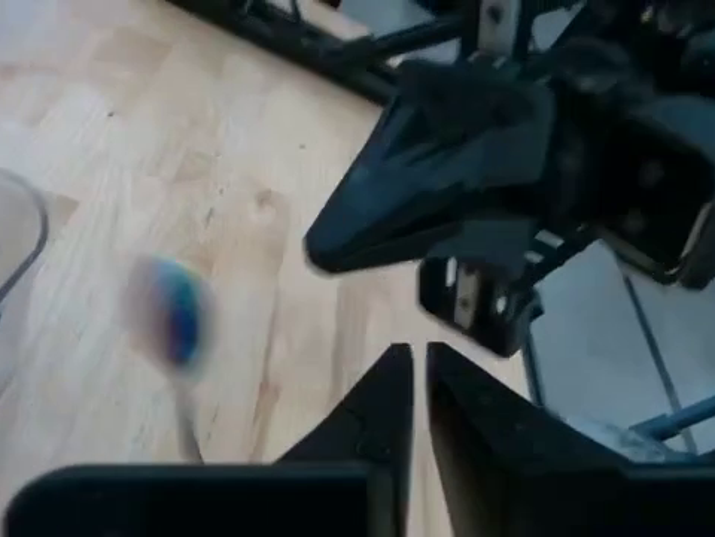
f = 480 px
**Looking at this photo, what's the depth of point (490, 427)?
Options: 0.066 m | 0.033 m**
0.066 m

**Guess how far point (665, 322) is from the lens.
Options: 2.377 m | 5.032 m**
2.377 m

**What's the difference between how far point (70, 221) is and how far point (464, 490) is from the camera?
Options: 0.489 m | 2.209 m | 0.230 m | 1.040 m**
0.230 m

**I'd like the distance from the camera to point (417, 211).
Options: 0.245 m | 0.146 m**
0.146 m

**depth of point (158, 243)
Options: 0.326 m | 0.194 m**
0.326 m

**Could you estimate how far point (584, 209) is from the camera?
Options: 0.179 m | 0.113 m**
0.179 m

